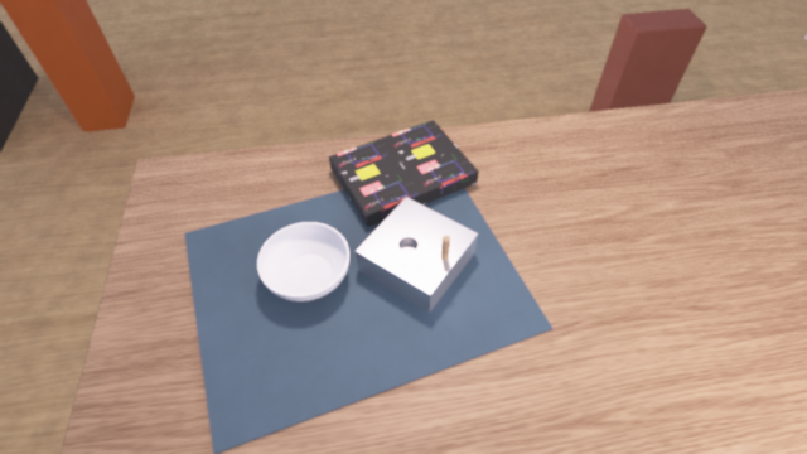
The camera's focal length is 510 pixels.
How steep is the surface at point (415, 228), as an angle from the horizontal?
0°
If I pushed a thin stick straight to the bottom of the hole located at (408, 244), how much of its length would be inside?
1.1 cm
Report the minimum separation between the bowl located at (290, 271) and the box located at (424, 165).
3.9 cm
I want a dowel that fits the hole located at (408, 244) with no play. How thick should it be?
1.9 cm
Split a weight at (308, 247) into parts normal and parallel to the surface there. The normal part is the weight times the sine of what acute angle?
56°
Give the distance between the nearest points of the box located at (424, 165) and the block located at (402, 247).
0.6 cm
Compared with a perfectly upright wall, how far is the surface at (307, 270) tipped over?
90°
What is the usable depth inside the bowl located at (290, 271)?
2.6 cm
